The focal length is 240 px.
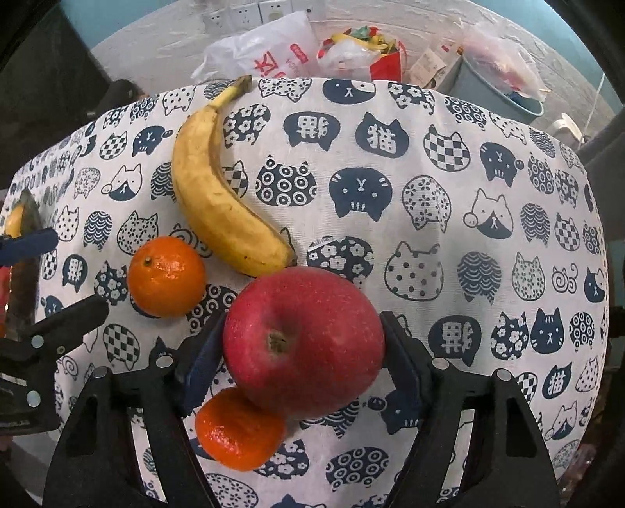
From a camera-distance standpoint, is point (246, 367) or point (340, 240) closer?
point (246, 367)

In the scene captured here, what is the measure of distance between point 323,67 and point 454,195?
0.415 metres

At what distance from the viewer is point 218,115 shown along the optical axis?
0.149 meters

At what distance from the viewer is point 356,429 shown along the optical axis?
0.369 ft

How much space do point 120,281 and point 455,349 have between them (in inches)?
9.42

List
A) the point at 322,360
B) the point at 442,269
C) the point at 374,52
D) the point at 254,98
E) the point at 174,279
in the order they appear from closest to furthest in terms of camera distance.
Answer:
the point at 322,360 → the point at 174,279 → the point at 442,269 → the point at 254,98 → the point at 374,52

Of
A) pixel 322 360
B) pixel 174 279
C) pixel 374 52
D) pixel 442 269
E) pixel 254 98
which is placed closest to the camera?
pixel 322 360

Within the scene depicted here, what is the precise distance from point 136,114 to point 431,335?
319mm

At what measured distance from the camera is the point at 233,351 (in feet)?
0.283

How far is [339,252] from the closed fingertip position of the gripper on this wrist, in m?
0.045

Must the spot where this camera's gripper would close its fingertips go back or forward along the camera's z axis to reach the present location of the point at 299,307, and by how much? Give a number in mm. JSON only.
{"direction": "back", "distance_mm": 45}

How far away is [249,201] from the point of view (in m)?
0.153

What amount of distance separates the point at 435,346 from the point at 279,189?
139 millimetres

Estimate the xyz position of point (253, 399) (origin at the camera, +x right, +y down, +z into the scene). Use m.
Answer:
(-0.020, 0.060, 0.084)

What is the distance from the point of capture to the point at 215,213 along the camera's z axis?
122 mm

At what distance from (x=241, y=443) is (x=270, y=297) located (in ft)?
0.238

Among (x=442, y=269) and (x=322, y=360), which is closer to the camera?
(x=322, y=360)

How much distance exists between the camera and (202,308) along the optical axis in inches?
5.59

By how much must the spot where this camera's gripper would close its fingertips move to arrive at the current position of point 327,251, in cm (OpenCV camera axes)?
(1.4, -3.7, 1.5)

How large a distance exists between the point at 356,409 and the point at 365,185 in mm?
139

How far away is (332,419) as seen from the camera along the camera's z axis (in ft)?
0.381

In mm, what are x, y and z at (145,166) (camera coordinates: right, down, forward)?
(-135, -74, 166)

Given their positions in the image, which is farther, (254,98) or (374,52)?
(374,52)

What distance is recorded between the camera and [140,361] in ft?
0.434

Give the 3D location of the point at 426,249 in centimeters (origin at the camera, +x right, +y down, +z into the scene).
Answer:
(7.7, -0.3, 13.6)

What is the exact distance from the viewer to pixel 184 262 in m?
0.116

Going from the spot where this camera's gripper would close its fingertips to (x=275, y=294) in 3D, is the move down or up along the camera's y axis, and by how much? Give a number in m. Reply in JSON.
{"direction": "up", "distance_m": 0.021}
